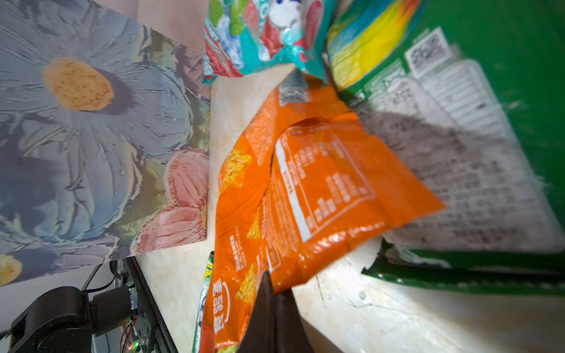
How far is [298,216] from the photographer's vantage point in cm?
7.8

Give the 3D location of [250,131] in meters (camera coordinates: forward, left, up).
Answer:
(0.159, 0.019, 0.027)

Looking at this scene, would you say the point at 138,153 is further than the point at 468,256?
Yes

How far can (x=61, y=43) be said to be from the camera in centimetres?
14.0

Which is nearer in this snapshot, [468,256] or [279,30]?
[468,256]

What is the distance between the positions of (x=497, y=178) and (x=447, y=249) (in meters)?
0.029

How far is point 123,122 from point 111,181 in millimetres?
46

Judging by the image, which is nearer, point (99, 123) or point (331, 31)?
point (331, 31)

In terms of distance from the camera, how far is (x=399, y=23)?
8.1 cm

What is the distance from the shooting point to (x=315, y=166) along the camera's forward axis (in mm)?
80

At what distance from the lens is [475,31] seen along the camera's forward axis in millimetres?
62

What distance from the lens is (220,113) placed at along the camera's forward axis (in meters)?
0.224

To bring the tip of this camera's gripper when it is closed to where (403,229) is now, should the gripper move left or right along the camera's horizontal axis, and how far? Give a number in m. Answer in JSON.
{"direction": "right", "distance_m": 0.056}

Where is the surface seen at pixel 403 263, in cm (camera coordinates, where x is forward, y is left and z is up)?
(8.9, -5.9, -4.1)

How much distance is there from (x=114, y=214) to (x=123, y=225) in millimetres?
12

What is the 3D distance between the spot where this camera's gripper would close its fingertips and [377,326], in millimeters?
72

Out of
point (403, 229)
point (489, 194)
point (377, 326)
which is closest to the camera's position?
point (489, 194)

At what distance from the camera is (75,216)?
14.3cm

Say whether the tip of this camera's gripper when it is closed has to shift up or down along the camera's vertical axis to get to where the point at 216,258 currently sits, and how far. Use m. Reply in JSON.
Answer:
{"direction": "down", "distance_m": 0.021}

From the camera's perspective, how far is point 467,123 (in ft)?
0.211

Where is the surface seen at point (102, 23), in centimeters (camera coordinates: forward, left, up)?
(16.4, 14.2, 11.2)

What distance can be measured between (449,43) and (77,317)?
1.635 feet

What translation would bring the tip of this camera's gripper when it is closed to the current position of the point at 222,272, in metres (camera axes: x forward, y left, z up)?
(0.061, 0.039, -0.027)

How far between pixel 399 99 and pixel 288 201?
60 millimetres

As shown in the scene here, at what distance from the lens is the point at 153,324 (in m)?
0.326

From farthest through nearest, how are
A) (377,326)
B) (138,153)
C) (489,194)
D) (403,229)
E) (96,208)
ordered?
1. (138,153)
2. (96,208)
3. (377,326)
4. (403,229)
5. (489,194)

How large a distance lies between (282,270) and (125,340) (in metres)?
0.541
